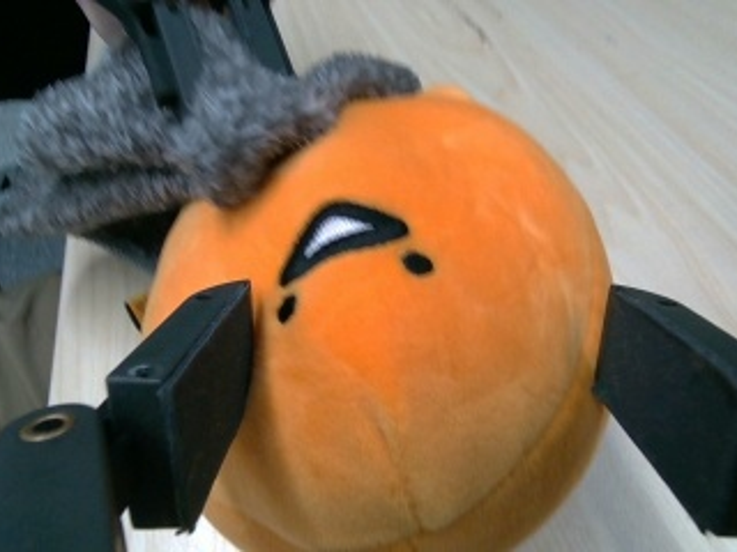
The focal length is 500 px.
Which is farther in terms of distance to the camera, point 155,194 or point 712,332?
point 155,194

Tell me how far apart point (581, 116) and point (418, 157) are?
221 mm

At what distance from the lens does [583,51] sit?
32.5cm

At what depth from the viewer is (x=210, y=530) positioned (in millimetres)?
147

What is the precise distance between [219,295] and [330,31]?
0.319 m

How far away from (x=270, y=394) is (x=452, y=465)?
3.4 centimetres

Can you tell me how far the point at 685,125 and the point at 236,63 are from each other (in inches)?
10.06

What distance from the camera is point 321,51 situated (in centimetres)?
33.5

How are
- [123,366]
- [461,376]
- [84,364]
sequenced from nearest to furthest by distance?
[123,366]
[461,376]
[84,364]

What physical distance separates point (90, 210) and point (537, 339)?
0.445ft

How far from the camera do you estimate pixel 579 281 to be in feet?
0.324

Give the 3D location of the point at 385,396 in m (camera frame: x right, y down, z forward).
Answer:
(0.003, 0.020, 0.083)

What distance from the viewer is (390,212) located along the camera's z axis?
0.312ft

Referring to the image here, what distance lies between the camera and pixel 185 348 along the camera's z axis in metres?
0.070

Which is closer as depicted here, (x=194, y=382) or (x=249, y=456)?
(x=194, y=382)

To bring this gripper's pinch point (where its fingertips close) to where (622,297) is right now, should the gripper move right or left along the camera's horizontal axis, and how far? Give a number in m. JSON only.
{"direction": "right", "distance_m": 0.034}

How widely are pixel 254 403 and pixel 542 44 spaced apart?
331 millimetres

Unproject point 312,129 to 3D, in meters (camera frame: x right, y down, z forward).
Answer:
(-0.014, -0.036, 0.122)

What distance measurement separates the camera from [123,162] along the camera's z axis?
147 millimetres

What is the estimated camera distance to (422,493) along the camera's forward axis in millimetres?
82

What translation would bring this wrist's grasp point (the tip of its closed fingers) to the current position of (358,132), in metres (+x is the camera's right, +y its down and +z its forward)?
(-0.013, -0.041, 0.007)

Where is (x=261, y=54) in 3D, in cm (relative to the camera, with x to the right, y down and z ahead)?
(-3.1, -6.5, 14.5)

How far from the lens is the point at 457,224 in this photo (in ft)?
0.311

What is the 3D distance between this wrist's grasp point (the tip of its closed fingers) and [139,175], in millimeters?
94

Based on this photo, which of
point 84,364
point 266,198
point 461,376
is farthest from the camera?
point 84,364

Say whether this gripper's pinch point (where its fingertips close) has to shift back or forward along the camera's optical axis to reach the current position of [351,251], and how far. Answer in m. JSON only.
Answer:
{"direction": "back", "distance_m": 0.020}

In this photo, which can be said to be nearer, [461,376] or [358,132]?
[461,376]
